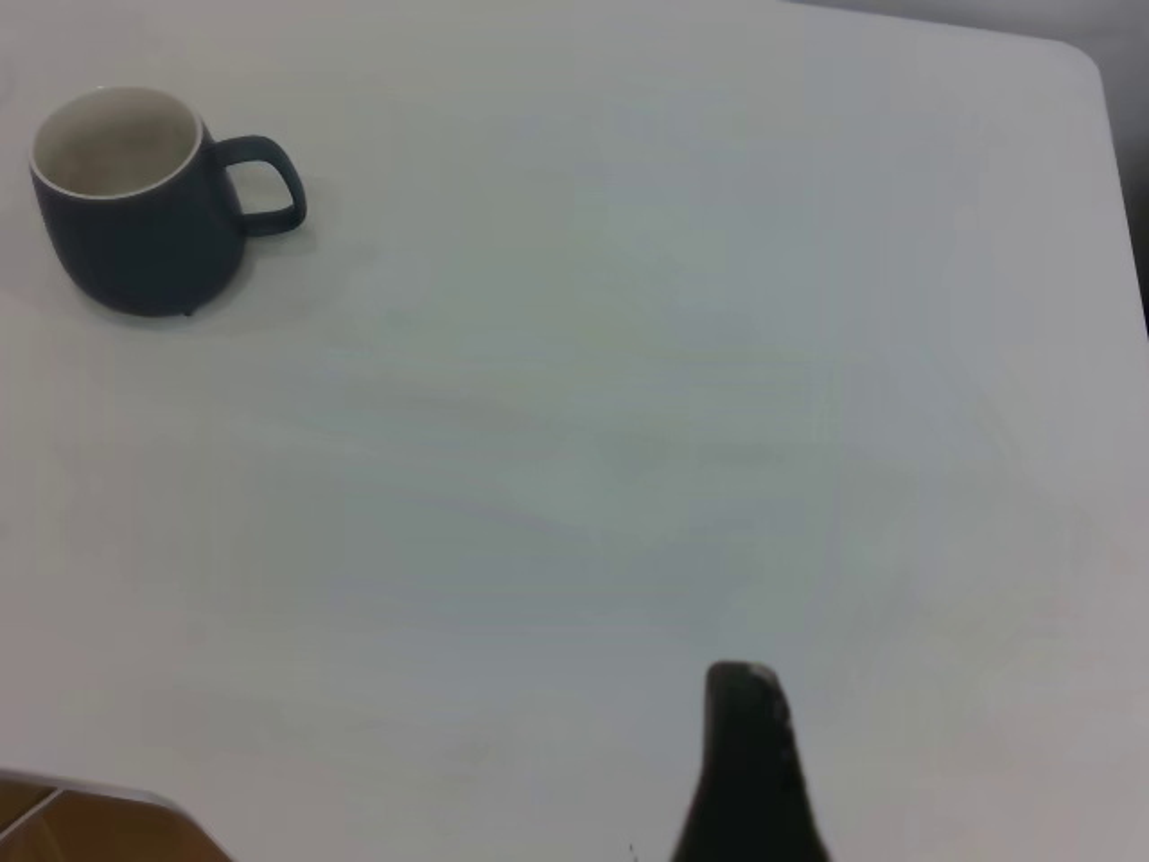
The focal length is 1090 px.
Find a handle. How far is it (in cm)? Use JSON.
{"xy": [254, 148], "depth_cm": 53.8}
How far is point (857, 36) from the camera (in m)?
0.70
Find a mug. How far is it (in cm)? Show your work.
Location: (149, 228)
Edge pixels: (63, 265), (211, 139)
Apparent size = sqrt((211 - 63)^2 + (265 - 139)^2) = 194 px
Physical size: about 9.8 cm
Distance = focal length * physical size / apparent size = 1090 * 9.8 / 194 = 55.1 cm
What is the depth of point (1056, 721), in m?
0.47
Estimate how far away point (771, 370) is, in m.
0.56
